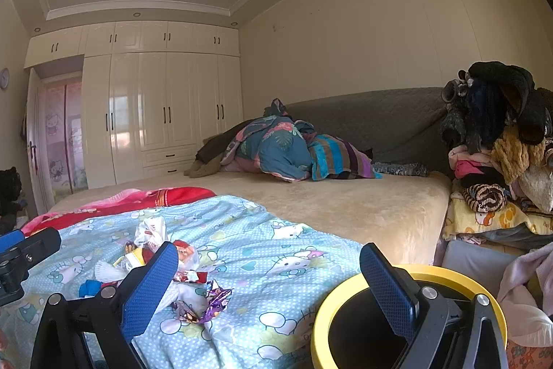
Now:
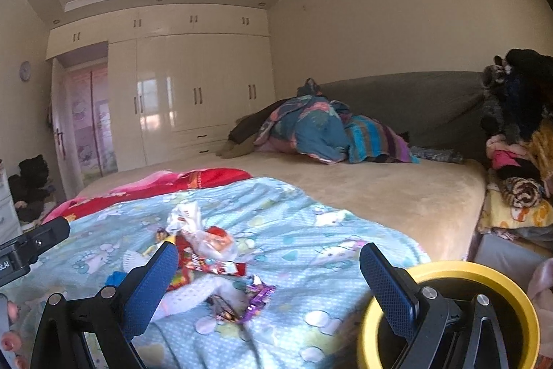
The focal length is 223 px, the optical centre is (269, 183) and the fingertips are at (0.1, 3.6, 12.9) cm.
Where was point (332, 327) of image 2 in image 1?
[287, 327]
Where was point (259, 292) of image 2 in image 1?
[217, 295]
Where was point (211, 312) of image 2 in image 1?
[175, 315]
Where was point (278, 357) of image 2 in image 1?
[237, 354]
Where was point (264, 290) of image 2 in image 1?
[221, 294]
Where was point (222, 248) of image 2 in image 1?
[185, 257]
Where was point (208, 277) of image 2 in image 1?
[172, 284]
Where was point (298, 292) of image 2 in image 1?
[255, 297]
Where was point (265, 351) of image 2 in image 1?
[224, 348]
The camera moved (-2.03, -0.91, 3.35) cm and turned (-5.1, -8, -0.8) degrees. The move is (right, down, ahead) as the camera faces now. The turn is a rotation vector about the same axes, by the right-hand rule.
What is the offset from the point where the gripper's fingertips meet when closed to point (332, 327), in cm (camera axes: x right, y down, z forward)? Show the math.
Same point in image 1: (287, 327)
Lens distortion: too large to triangulate
Depth ≈ 22.3 cm
Right of the camera ≈ 7.6 cm
Down from the camera ≈ 17.6 cm
From the fingertips = (right, down, depth) - fingertips = (7.6, 17.6, 22.3) - (0.1, 3.6, 12.9) = (7.5, 14.0, 9.4) cm
Is that point where the fingertips would close? no
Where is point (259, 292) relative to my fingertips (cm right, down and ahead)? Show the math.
Same point in image 1: (217, 295)
Lens distortion: too large to triangulate
Depth ≈ 25.1 cm
Right of the camera ≈ -1.3 cm
Down from the camera ≈ 13.4 cm
From the fingertips = (right, down, depth) - fingertips = (-1.3, 13.4, 25.1) - (0.1, 3.6, 12.9) = (-1.4, 9.8, 12.2) cm
Is that point where the fingertips would close? no
